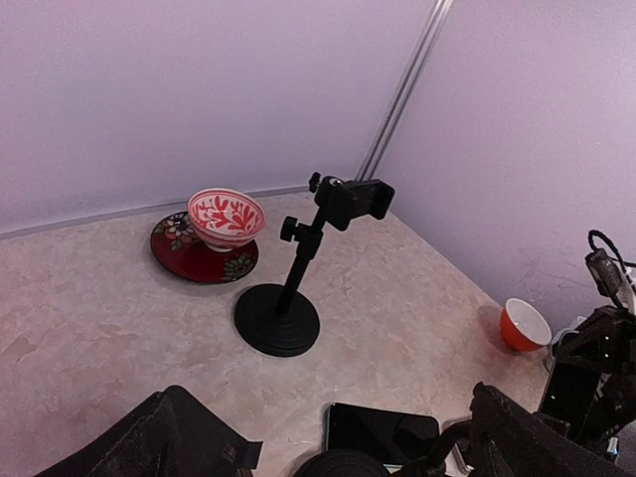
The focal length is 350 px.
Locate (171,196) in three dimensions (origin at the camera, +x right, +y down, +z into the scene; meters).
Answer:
(-0.261, -0.075, 0.581)

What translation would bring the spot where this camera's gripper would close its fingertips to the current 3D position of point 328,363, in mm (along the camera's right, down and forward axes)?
(11, 104, 326)

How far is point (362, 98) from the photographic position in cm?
74.8

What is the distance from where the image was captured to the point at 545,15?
21.02 inches

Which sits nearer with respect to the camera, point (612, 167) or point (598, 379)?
point (598, 379)

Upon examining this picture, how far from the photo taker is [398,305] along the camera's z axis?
0.563 meters

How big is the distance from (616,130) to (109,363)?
90.1 centimetres

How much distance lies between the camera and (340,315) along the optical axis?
498 millimetres

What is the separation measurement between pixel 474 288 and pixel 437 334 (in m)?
0.218

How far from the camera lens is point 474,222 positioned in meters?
0.764

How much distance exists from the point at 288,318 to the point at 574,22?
796 mm

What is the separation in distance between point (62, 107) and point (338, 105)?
536mm

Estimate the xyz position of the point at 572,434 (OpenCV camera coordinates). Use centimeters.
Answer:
(31.0, 23.9, 30.2)

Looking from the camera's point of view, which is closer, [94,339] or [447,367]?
[94,339]

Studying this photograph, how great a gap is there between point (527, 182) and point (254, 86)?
1.915 feet

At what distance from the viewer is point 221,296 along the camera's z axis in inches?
17.63

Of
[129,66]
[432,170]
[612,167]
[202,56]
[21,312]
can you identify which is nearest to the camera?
[21,312]

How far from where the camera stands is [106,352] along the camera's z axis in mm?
318

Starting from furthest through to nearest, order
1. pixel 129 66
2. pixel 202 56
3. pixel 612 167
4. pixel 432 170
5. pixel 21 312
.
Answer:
pixel 432 170, pixel 612 167, pixel 202 56, pixel 129 66, pixel 21 312

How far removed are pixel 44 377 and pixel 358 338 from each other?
15.57 inches

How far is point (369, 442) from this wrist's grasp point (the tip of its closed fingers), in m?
0.299

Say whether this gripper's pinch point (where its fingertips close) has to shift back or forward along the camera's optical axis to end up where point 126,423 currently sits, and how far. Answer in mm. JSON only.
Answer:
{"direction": "back", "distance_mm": 24}

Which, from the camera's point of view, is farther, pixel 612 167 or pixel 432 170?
pixel 432 170

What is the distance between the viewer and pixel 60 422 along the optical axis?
9.25 inches

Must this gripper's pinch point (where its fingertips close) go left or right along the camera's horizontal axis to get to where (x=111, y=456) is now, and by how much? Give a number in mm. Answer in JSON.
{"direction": "left", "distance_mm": 48}

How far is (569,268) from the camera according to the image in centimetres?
61.7

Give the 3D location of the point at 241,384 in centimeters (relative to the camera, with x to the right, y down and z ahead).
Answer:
(-8.4, 15.9, 35.6)
